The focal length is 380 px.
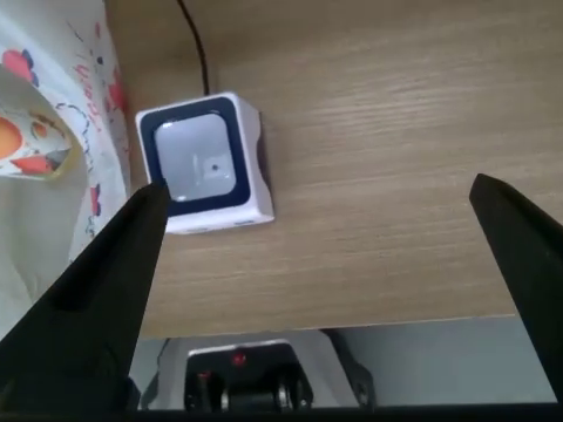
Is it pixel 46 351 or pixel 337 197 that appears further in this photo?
pixel 337 197

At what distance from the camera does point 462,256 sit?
33.4 cm

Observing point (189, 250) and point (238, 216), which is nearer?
point (238, 216)

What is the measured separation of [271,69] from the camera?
372 mm

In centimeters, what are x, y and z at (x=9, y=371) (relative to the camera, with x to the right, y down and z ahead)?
(-4.4, 2.6, 6.3)

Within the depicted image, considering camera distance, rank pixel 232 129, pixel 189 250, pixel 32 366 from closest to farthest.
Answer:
pixel 32 366 < pixel 232 129 < pixel 189 250

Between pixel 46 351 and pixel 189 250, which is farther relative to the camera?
pixel 189 250

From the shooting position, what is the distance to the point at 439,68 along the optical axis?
342mm

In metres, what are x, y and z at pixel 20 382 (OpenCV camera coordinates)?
(-0.042, 0.028, 0.062)

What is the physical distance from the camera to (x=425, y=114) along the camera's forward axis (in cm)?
34.3

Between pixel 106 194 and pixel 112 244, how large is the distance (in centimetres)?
26.9

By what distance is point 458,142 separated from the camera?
1.107 ft

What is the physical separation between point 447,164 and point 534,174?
0.239 feet

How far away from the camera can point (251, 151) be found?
32.2 centimetres

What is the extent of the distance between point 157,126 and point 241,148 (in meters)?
0.07

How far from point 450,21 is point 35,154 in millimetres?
405

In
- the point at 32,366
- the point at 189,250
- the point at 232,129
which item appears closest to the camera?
the point at 32,366

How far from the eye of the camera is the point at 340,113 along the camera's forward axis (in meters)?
0.36

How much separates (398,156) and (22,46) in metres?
0.32

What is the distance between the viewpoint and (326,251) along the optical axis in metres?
0.36

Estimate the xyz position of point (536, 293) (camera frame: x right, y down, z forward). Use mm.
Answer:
(61, 20, 89)

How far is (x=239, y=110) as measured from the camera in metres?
0.31

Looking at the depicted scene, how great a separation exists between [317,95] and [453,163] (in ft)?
0.46
